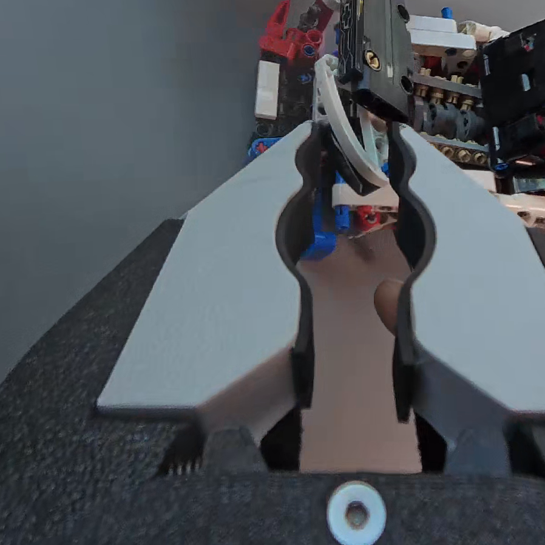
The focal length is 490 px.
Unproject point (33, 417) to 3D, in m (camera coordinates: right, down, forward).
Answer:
(-0.029, 0.017, 0.073)

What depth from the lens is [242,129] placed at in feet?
0.671

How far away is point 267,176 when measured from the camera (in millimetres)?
107

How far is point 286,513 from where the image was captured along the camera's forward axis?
5.6 cm

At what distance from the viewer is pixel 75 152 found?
7.44 inches

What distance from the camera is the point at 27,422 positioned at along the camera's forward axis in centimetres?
7.3

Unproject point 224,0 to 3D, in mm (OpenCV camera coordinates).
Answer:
(-22, -128, 214)

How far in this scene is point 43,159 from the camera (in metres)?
0.186

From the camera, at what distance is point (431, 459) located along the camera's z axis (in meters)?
0.195

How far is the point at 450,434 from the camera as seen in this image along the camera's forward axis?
77 millimetres

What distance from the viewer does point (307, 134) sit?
0.392 feet
